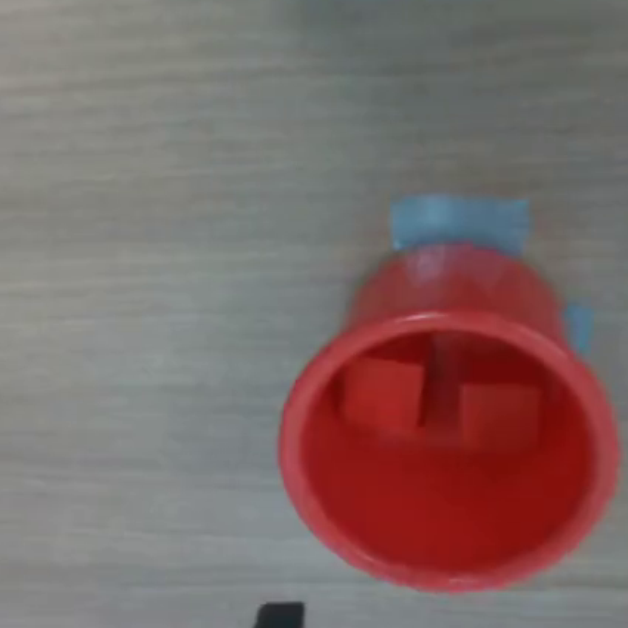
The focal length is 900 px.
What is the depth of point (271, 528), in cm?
36.3
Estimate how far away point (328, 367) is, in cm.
23.8
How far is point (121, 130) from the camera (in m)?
0.292
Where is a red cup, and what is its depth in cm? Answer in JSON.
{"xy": [449, 449], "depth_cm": 32.2}
